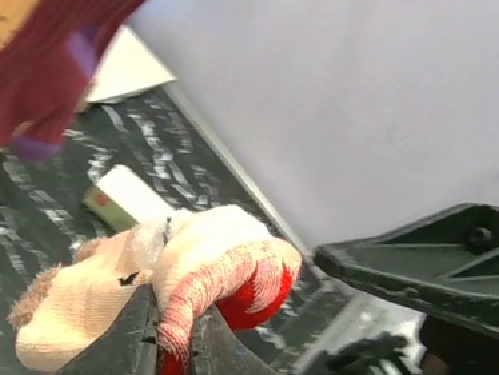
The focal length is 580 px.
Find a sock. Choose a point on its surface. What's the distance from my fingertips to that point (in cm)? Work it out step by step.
Where the fingertips would meet: pixel (173, 302), depth ≈ 14.9 cm
Sock: pixel (74, 300), depth ≈ 16.0 cm
Forward = object depth - fingertip depth = 16.0 - 14.9 = 1.1 cm
Right of the fingertips ≈ -2.8 cm
Down from the fingertips ≈ 0.1 cm
Total distance = √(forward² + right² + down²) = √(1.1² + (-2.8)² + 0.1²) = 3.0 cm
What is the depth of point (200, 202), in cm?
75.1
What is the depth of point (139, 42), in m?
0.89
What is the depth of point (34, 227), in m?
0.56
